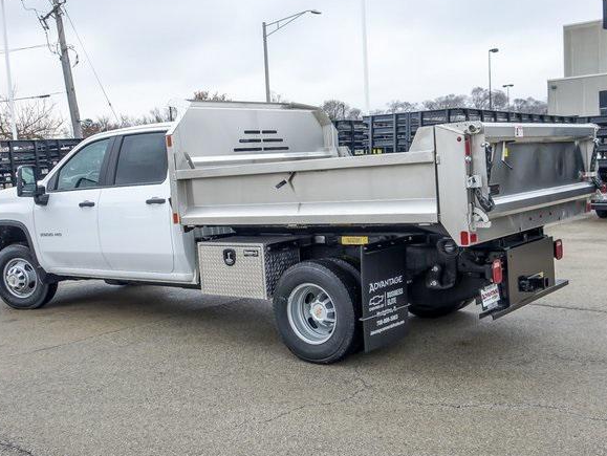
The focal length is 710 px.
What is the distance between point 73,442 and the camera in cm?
456

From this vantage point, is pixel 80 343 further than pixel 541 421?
Yes

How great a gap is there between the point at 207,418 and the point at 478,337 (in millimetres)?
2920

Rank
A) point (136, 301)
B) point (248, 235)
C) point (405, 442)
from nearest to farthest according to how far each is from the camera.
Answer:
point (405, 442) → point (248, 235) → point (136, 301)

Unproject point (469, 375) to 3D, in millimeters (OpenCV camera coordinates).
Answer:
(1298, 1158, 5549)

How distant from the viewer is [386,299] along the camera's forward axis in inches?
228

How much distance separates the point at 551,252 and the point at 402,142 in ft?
36.1

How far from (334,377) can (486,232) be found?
1.66 metres

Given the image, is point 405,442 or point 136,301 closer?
point 405,442

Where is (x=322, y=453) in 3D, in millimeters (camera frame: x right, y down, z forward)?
(113, 1348, 4231)

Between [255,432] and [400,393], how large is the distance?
3.95 ft

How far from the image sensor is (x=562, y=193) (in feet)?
20.1

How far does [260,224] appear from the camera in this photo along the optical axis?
6.18m

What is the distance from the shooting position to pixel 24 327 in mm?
7940

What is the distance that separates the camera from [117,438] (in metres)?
4.61

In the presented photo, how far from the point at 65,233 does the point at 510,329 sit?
16.3 feet

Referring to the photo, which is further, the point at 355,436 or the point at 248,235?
the point at 248,235

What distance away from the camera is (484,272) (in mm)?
5601

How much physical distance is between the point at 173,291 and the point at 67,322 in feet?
6.08

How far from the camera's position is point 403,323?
19.7ft

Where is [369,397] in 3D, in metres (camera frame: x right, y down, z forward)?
(0.48, 1.24, 5.16)

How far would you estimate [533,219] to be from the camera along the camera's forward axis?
5.77m

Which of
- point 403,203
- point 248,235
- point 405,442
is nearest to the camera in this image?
point 405,442
